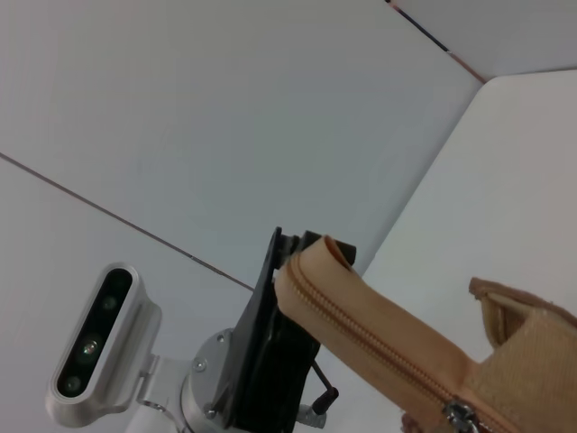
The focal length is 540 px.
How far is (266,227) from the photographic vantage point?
706 mm

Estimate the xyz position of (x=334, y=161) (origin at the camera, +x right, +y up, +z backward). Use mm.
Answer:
(52, 74, -714)

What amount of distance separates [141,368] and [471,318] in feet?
1.12

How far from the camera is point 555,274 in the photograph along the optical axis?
0.46 m

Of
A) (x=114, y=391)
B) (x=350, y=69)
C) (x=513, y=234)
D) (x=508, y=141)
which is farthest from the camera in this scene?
(x=350, y=69)

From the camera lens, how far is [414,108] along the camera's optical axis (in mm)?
729

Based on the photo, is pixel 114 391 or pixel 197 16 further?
pixel 197 16

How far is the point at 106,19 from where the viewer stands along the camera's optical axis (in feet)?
2.00

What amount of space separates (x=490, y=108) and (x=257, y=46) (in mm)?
294

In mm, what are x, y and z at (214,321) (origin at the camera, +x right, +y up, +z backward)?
(-105, -135, -711)

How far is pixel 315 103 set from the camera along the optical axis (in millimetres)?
692

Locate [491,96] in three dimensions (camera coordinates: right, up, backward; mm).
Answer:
(245, 151, -686)

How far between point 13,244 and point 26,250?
1.4 centimetres

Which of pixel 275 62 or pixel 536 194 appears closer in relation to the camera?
pixel 536 194

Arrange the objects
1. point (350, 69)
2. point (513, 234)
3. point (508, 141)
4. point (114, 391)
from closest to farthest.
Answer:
point (114, 391)
point (513, 234)
point (508, 141)
point (350, 69)

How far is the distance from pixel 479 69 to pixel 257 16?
11.67 inches

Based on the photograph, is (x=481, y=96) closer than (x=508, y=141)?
No

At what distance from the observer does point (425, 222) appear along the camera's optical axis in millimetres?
661

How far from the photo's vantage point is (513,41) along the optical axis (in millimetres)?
615

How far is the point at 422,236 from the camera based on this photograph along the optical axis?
652 mm

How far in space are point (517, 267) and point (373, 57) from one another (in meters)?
0.34

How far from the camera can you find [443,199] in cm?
65.4

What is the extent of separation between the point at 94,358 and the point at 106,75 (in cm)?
45.7
